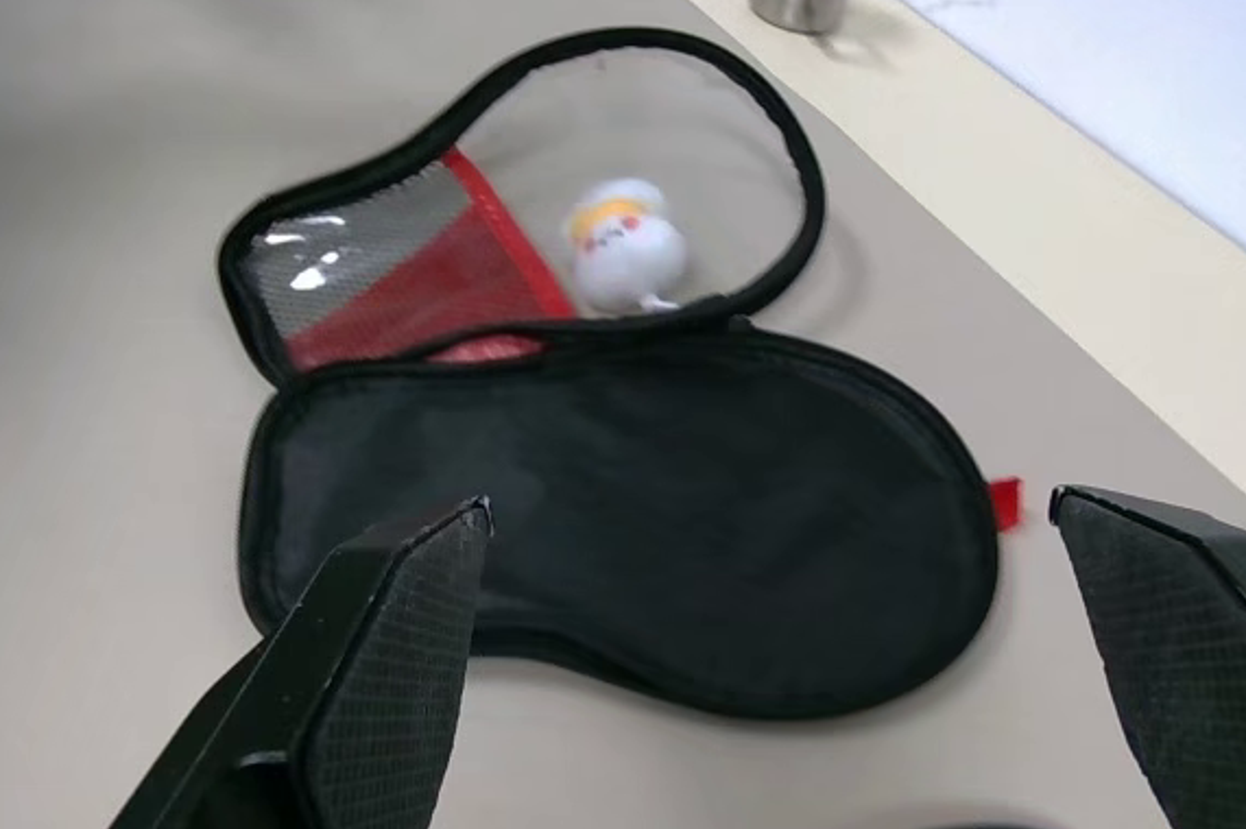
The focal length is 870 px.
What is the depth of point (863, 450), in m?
0.330
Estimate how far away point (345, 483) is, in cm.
28.3
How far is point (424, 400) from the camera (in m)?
0.305
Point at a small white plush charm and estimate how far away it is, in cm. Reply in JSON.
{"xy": [629, 251], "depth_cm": 35.5}
